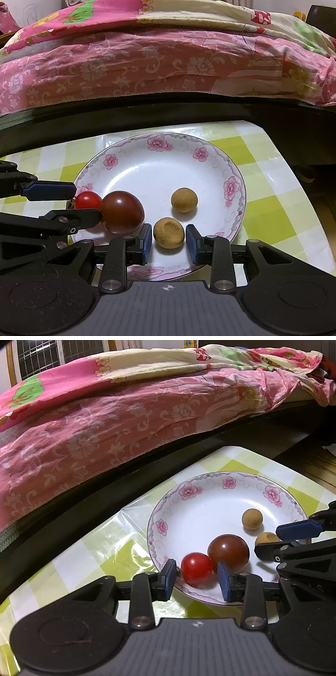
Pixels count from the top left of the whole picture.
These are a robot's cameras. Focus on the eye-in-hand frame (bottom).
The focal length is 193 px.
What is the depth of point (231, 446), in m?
0.36
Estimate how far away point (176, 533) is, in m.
0.23
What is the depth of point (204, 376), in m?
0.29
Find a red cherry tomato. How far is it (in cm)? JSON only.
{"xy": [197, 567], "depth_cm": 15.1}
